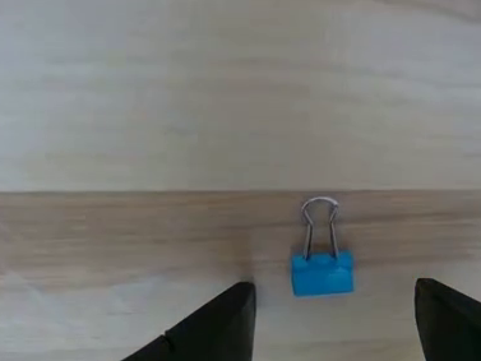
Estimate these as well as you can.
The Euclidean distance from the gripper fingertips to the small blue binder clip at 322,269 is 0.012 m.
